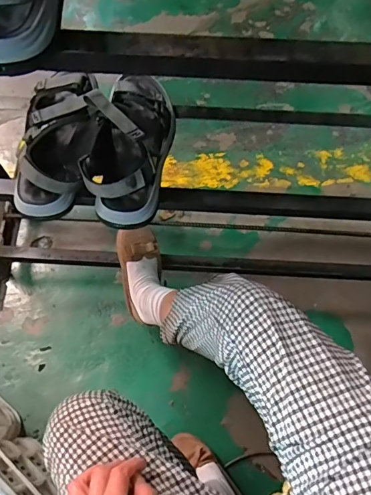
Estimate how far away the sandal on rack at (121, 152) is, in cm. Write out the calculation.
Edge pixels: (147, 75), (111, 227)
True size ≈ 23.2 cm
Apparent size = √((147 - 111)² + (227 - 75)²) = 156 px
Focal length ≈ 440 px
Distance from the camera = focal length · true size / apparent size = 440 · 23.2 / 156 = 65.4 cm
